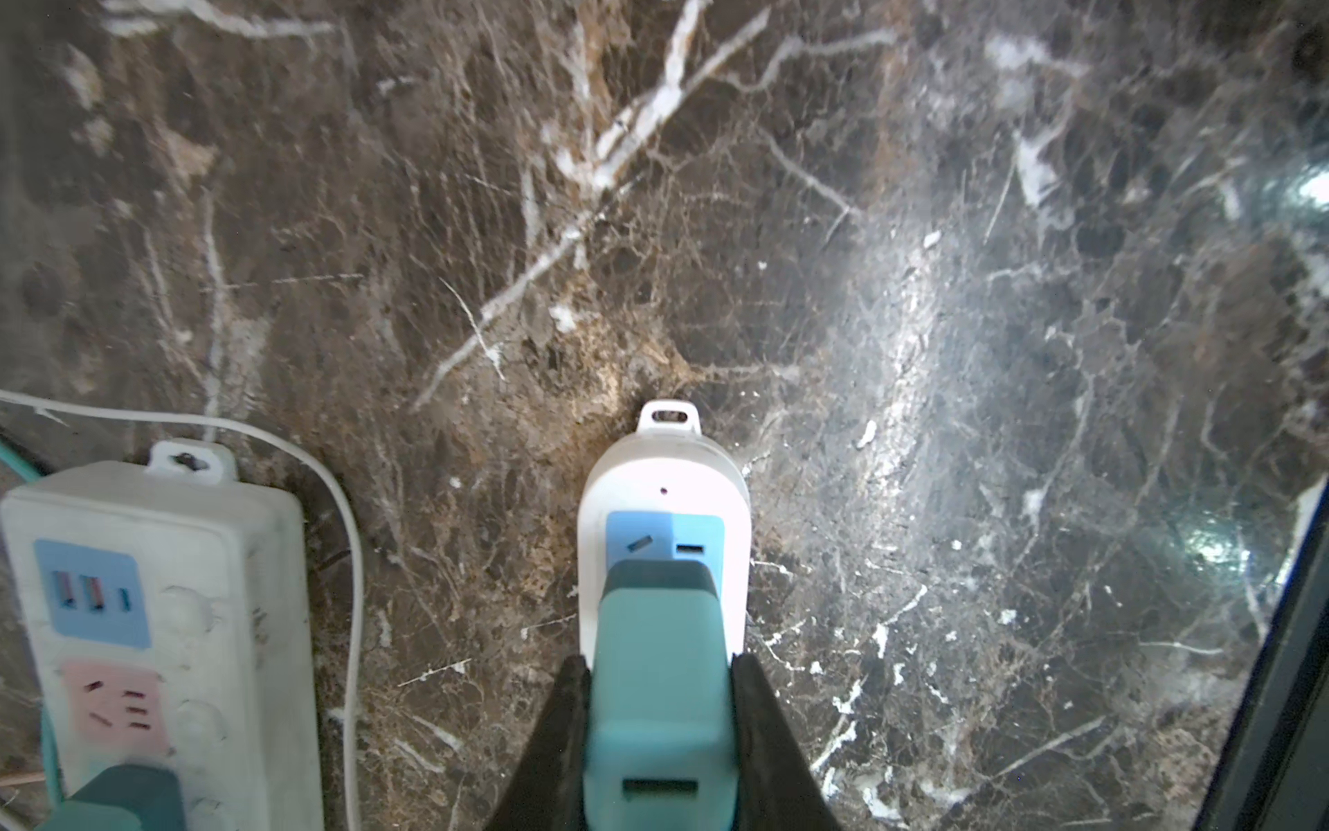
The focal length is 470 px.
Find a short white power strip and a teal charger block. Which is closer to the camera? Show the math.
Short white power strip: pixel (159, 555), depth ≈ 14.5 cm
Teal charger block: pixel (662, 751), depth ≈ 7.3 cm
Compare the depths: 7.3 < 14.5
Answer: teal charger block
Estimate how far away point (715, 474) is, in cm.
12.7
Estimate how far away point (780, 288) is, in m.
0.14
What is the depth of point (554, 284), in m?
0.15
